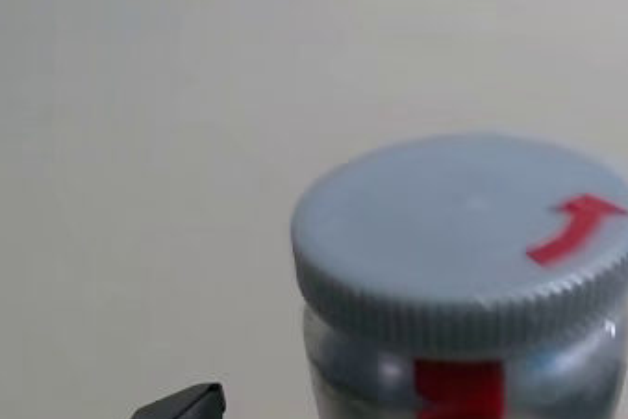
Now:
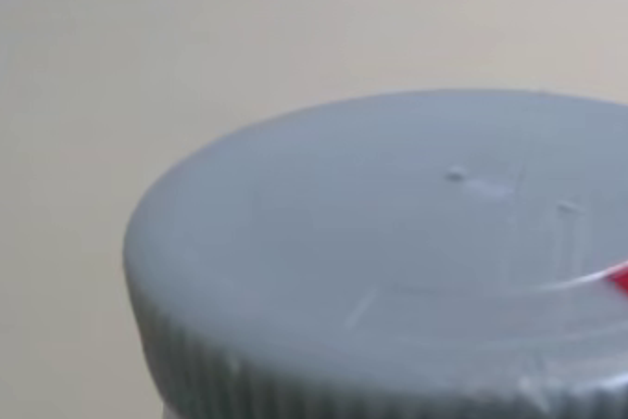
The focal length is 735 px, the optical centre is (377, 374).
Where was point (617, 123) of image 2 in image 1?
moved
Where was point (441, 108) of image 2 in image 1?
moved
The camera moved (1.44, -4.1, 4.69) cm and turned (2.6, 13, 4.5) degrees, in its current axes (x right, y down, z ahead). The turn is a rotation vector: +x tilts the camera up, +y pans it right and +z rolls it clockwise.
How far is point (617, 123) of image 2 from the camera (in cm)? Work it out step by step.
In image 1: it moved, so can't triangulate
Depth: about 8.3 cm
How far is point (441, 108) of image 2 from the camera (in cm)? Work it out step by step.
In image 1: it moved, so can't triangulate
Depth: about 8.6 cm
